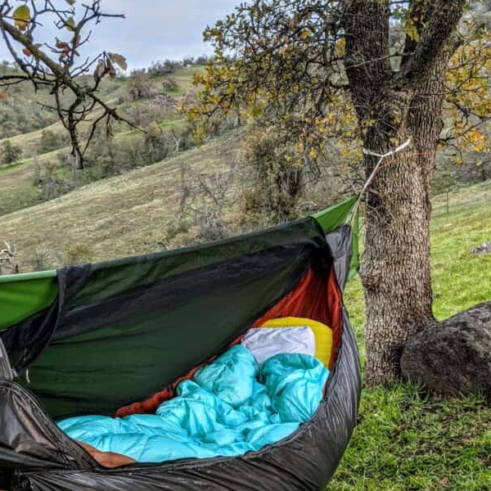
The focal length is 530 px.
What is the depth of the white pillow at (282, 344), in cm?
279.0
